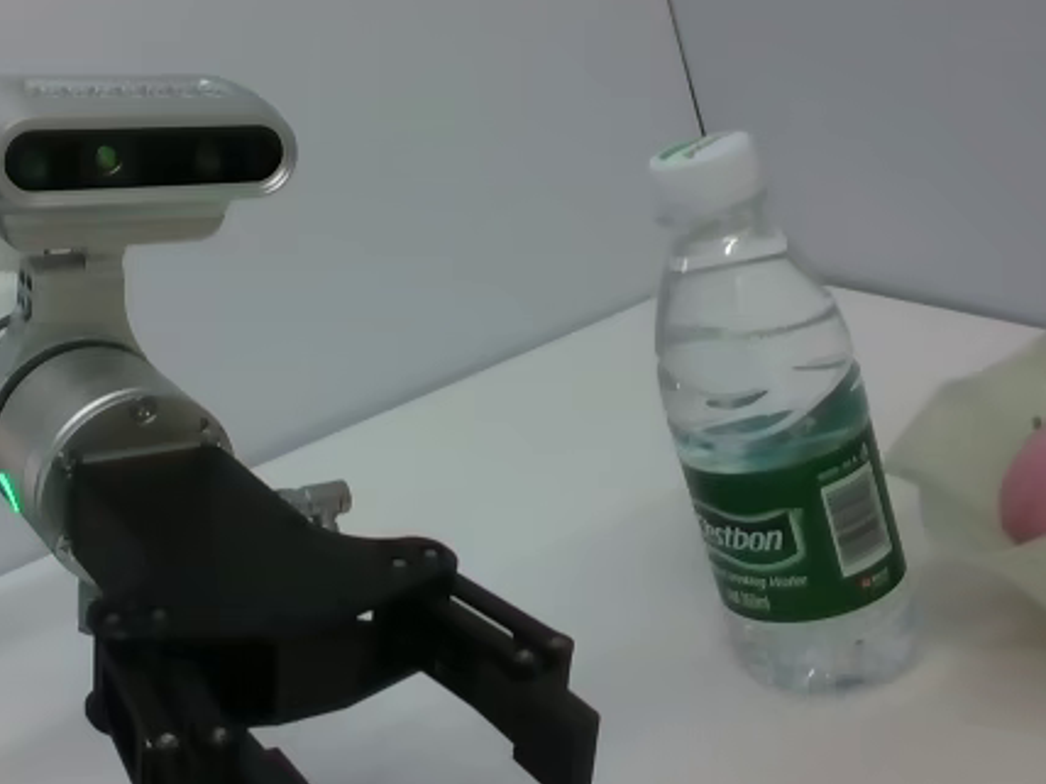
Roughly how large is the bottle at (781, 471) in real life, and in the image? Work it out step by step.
Real size ≈ 18.0 cm
Endpoints: (699, 141), (836, 688)
Size in the image = √((836 − 699)² + (688 − 141)²) = 564 px
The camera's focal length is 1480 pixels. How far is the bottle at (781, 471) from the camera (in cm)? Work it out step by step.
Depth = focal length × real size / size in the image = 1480 × 18.0 / 564 = 47.2 cm
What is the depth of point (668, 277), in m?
0.456
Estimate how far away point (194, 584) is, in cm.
32.6
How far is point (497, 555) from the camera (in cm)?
65.9
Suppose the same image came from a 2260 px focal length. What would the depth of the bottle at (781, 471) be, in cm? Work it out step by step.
Depth = focal length × real size / size in the image = 2260 × 18.0 / 564 = 72.1 cm
